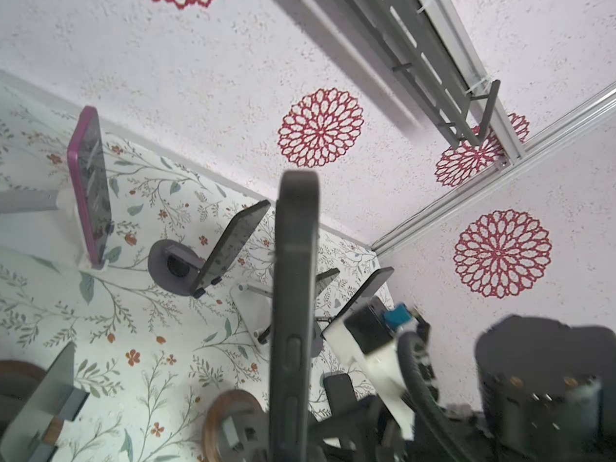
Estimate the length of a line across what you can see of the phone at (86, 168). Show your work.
Physical size ≈ 15.8 cm
Edge pixels: (79, 115), (101, 267)
Size in the image = √((101 − 79)² + (267 − 115)²) = 154 px
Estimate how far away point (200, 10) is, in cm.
43.3
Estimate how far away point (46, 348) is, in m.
0.320
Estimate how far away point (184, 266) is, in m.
0.469
